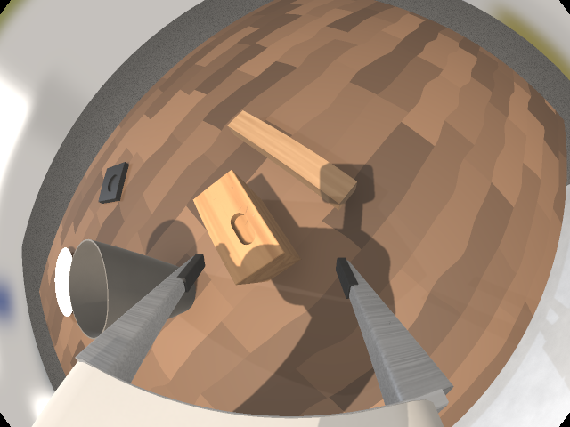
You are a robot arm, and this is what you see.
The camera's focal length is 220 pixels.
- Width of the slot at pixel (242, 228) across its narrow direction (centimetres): 1.3
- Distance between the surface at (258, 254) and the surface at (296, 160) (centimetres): 11.3
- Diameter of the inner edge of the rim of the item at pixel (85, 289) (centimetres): 7.9
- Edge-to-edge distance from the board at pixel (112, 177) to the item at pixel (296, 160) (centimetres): 22.1
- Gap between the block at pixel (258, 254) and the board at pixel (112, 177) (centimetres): 23.5
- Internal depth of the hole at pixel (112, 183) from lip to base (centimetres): 0.5
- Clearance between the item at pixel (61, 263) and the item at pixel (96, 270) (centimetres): 24.7
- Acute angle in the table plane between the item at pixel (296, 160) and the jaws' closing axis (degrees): 41
